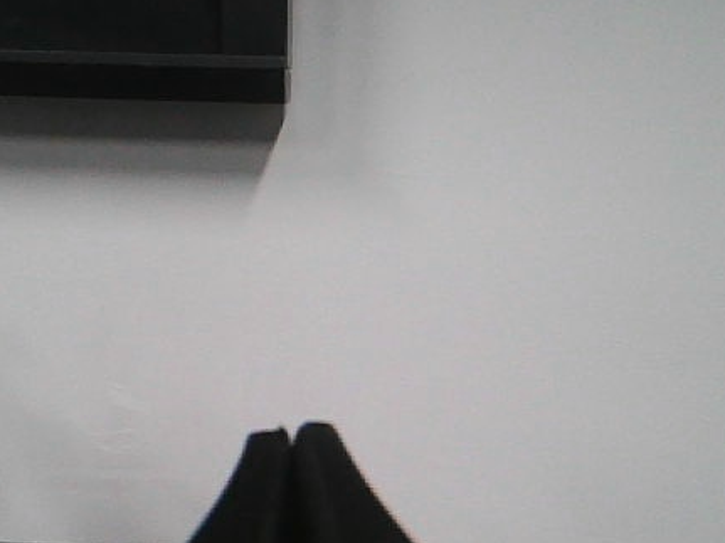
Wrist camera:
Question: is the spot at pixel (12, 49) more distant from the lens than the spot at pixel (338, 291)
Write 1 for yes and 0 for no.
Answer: 0

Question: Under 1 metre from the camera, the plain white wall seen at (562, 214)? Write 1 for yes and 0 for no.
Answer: 1

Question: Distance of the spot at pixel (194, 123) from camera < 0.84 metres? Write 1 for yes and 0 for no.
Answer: 1

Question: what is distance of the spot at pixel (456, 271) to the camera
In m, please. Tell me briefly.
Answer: Around 0.549 metres.

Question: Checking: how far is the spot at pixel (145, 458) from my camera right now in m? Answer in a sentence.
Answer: It's 0.564 metres away.

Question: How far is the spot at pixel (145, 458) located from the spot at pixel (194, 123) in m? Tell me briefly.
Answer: Just about 0.233 metres.

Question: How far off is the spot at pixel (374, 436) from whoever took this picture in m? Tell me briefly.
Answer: 0.569 metres.

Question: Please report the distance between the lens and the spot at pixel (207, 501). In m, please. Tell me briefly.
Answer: Around 0.572 metres.

